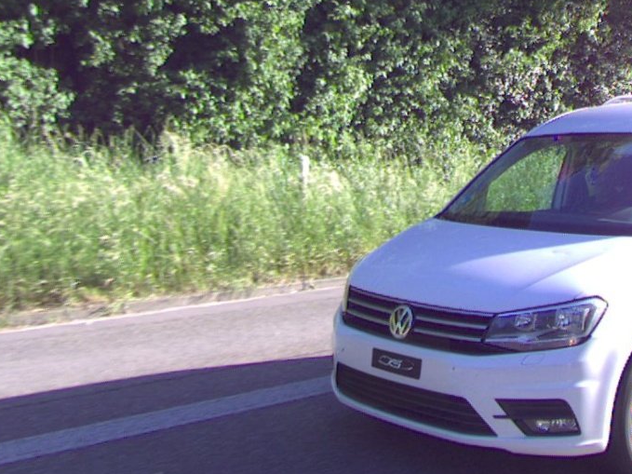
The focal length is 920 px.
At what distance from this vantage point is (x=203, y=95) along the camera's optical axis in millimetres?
13004

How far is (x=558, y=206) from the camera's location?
5.14 meters

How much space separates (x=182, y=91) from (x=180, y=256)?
14.6ft

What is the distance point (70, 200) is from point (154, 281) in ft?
3.99

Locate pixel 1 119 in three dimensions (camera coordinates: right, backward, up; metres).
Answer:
(-3.88, -11.49, 1.40)

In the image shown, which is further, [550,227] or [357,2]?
[357,2]

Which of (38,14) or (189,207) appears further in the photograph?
(38,14)

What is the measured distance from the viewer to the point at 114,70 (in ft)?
41.9

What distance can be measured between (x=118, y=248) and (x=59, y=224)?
3.32 ft

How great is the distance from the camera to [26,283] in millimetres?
7902

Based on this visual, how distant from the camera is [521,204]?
5.72 m

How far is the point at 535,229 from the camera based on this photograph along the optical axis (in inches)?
191

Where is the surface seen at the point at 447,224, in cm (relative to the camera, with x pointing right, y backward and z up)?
(77, -538, 7)

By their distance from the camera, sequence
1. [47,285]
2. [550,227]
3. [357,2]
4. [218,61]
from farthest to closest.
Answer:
[357,2]
[218,61]
[47,285]
[550,227]

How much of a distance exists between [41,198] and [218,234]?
1690 millimetres

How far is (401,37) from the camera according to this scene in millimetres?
15313

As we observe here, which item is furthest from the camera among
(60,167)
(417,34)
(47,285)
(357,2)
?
(417,34)

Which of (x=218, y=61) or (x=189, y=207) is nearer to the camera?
(x=189, y=207)

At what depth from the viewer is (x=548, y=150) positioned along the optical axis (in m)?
5.98

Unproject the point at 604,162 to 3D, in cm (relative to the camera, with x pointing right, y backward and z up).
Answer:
(201, -633, 50)

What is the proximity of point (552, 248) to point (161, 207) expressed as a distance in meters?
5.41

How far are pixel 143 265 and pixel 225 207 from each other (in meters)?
1.21

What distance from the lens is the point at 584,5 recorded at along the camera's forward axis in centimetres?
1821
